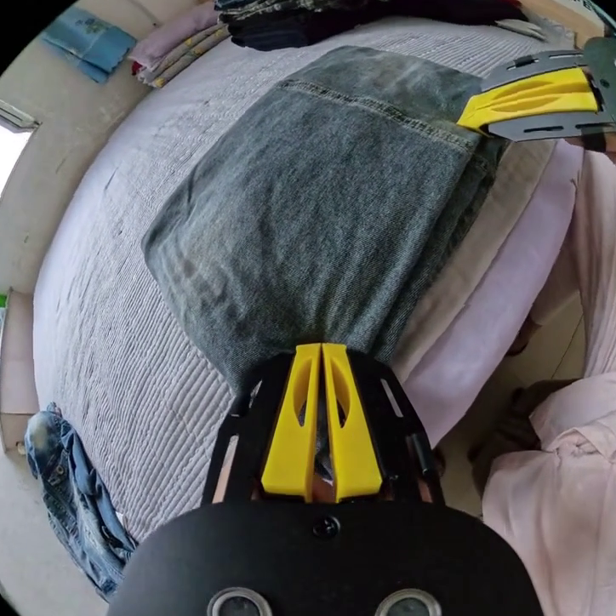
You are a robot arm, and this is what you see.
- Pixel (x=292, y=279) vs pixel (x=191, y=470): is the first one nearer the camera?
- Yes.
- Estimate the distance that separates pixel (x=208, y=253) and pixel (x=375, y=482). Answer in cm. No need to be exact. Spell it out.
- Twenty-one centimetres.
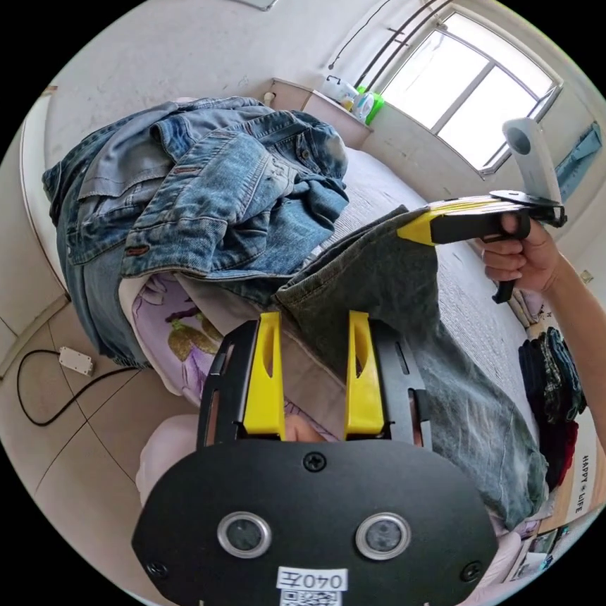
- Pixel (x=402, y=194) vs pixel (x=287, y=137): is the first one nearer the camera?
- No.
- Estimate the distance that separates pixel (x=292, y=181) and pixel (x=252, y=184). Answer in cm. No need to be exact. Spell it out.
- Fourteen centimetres.
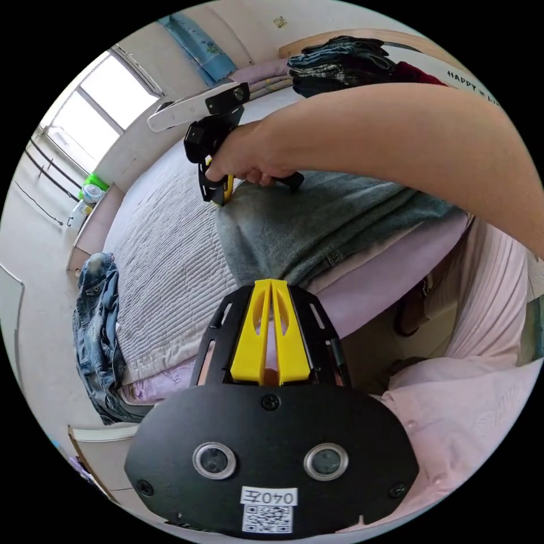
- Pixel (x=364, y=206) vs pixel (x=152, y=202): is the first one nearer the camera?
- Yes.
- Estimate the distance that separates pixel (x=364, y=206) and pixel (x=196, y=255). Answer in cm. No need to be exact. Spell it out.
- Twenty-eight centimetres.
